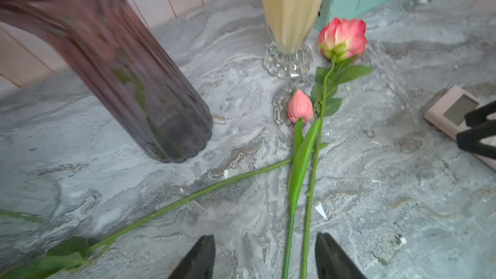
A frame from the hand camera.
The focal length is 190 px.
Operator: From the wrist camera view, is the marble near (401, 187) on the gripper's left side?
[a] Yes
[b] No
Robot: [b]
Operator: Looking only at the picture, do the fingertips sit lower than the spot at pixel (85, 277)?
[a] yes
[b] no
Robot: [b]
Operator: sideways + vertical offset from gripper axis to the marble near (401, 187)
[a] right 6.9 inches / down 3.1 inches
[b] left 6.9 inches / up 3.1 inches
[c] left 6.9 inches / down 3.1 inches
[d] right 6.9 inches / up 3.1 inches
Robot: [a]
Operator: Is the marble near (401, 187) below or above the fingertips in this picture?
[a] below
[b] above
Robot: [b]
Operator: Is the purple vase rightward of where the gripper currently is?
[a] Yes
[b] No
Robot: [b]
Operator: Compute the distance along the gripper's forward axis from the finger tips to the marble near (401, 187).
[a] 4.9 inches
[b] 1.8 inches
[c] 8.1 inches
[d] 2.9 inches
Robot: [a]
